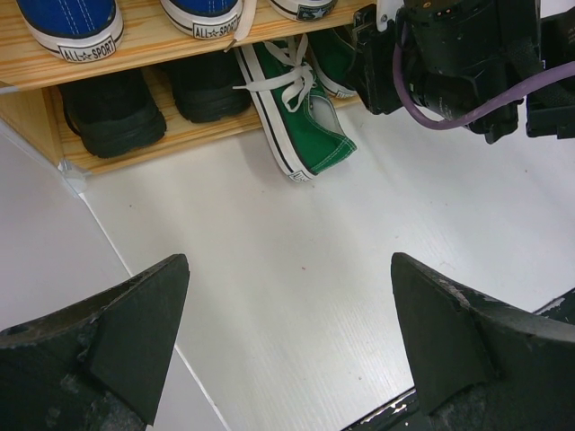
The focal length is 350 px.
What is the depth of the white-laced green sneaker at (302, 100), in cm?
40.4
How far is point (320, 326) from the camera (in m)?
0.372
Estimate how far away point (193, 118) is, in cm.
40.0
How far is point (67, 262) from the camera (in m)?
0.362
